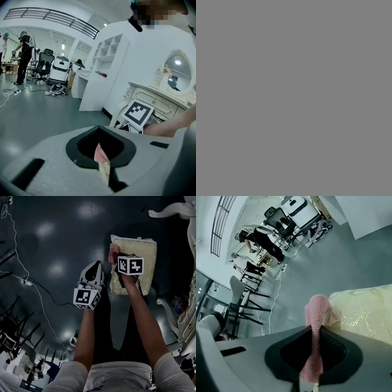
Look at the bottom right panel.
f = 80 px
Depth-wise, pixel (275,294) exceeds pixel (289,324) by 60.1 cm.
The cloth at (317,313) has a depth from the camera of 9.8 cm.
The distance from the camera to pixel (276,248) is 198.3 cm.
A string stretched from the cloth at (317,313) to pixel (276,248) would measure 231.5 cm.
Checking pixel (299,317) against pixel (277,238), the one with less depth is pixel (299,317).
Of pixel (375,269) and pixel (319,226), the one with the larger depth is pixel (319,226).
Going straight from pixel (275,294) to pixel (299,317) covers 81.1 cm.
